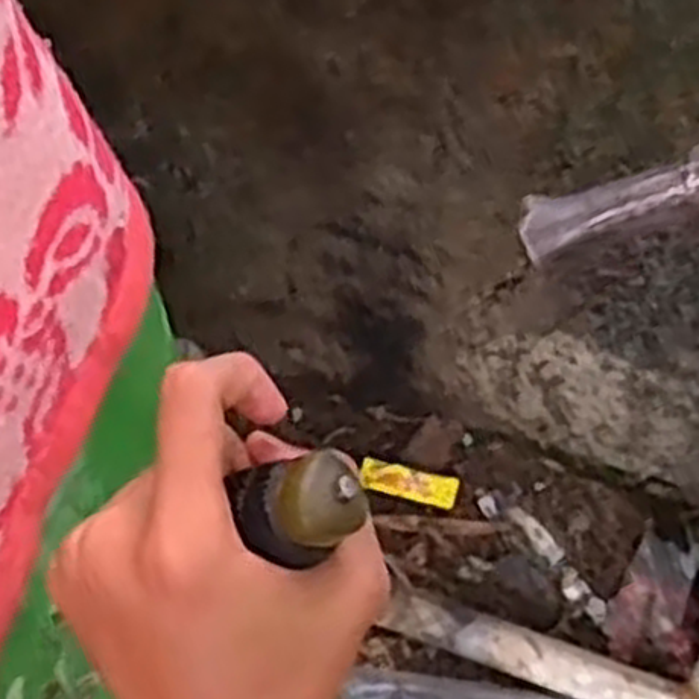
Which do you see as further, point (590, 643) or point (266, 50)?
point (590, 643)

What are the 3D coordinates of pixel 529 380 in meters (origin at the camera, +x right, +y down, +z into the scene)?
(0.217, 0.036, 1.452)

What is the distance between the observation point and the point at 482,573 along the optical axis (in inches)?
58.31

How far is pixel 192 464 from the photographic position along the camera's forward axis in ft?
1.06

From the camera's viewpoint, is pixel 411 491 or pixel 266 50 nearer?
pixel 266 50

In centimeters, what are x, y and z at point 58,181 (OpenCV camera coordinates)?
(-9.5, -5.5, 38.4)

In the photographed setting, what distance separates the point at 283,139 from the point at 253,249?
0.675 feet

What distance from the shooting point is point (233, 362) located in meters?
0.34

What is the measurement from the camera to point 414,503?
1.51m

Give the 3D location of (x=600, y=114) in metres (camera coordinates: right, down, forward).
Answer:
(0.239, -0.224, 1.124)

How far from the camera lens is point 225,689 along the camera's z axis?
0.34 meters

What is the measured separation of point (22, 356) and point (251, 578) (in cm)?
11.2

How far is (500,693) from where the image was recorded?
141.4 centimetres

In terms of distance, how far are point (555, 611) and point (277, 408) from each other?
118.6cm

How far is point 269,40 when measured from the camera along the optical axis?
3.931 ft

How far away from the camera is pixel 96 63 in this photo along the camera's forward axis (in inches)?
53.60

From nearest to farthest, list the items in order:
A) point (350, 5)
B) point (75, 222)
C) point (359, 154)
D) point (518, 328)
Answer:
1. point (75, 222)
2. point (350, 5)
3. point (359, 154)
4. point (518, 328)

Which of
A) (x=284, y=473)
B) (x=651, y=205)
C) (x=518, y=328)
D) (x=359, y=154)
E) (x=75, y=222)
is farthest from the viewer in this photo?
(x=518, y=328)

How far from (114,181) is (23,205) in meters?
0.08

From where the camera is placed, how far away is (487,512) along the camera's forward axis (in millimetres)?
1525

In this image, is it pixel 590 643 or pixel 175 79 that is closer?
pixel 175 79

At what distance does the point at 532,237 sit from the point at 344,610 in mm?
126

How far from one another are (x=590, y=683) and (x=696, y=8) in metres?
0.78
